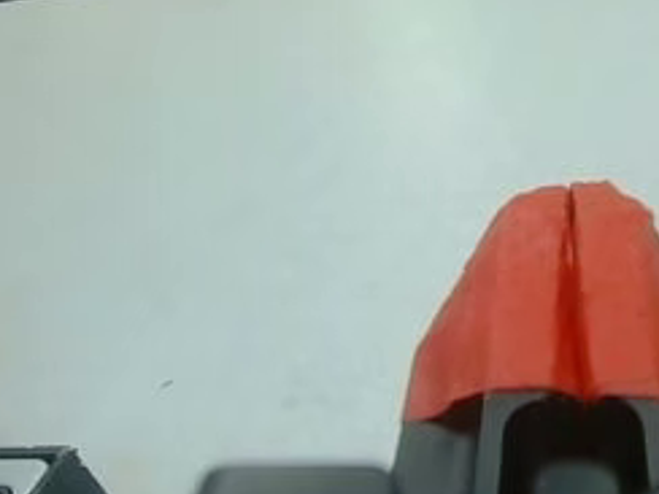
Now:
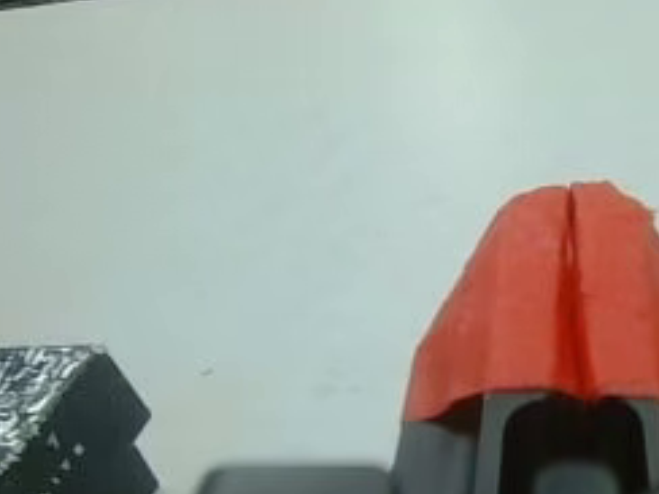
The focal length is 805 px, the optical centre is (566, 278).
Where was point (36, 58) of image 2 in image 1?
out of view
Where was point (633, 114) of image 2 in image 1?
[608, 110]
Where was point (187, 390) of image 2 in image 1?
[151, 402]
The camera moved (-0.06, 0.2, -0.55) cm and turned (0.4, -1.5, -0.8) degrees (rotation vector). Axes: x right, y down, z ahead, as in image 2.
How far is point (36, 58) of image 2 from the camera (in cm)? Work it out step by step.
Same point in image 1: out of view, so can't triangulate
Estimated depth ≈ 57.5 cm
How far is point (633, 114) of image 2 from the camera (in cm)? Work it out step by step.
Same point in image 1: (608, 110)
Lens distortion: small
With the camera's turn undone = (608, 110) rotated by (-0.4, 1.5, 0.8) degrees = (631, 116)
Disparity in x = 631 - 633 = -2 px, too small to triangulate
Estimated depth ≈ 33.6 cm
